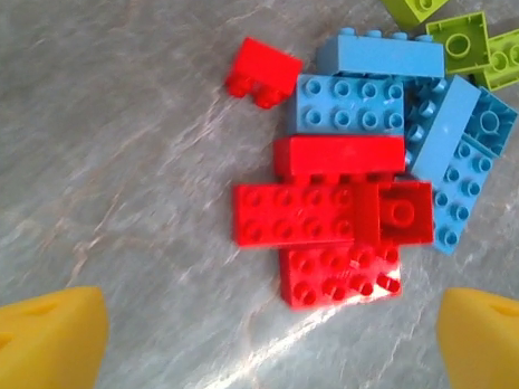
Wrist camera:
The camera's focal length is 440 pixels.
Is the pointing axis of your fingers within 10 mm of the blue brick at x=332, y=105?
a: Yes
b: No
b: No
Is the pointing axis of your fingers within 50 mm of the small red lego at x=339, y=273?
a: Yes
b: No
b: No
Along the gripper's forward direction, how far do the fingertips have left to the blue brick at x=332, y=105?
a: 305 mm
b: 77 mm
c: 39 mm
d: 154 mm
d: 154 mm
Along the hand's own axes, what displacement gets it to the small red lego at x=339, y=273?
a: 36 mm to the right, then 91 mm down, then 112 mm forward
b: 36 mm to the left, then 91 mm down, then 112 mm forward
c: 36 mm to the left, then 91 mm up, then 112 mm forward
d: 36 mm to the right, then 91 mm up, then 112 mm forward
a: 36 mm to the right, then 91 mm down, then 112 mm forward
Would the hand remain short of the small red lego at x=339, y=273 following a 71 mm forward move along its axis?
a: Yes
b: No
a: Yes
